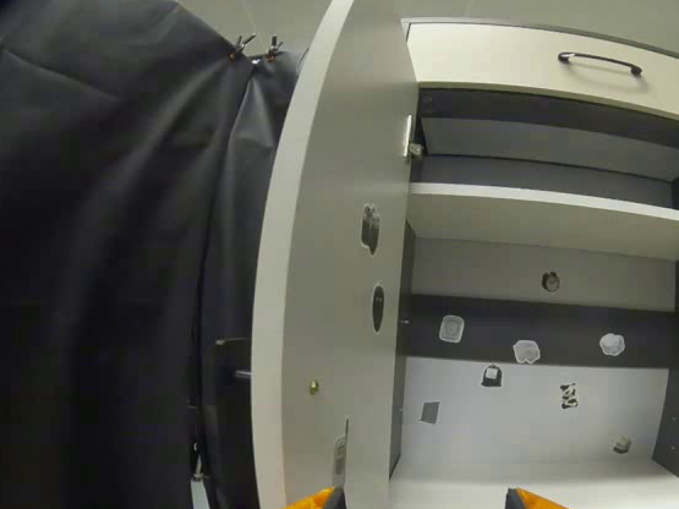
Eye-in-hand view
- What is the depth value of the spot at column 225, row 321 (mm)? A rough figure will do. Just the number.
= 747
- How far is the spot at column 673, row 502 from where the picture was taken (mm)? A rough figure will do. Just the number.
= 270
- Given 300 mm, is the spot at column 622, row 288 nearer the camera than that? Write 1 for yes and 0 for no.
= 0
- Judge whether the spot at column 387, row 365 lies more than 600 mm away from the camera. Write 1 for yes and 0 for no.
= 0
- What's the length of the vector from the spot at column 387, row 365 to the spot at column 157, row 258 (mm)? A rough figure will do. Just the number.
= 498
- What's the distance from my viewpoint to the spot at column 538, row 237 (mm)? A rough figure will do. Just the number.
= 546
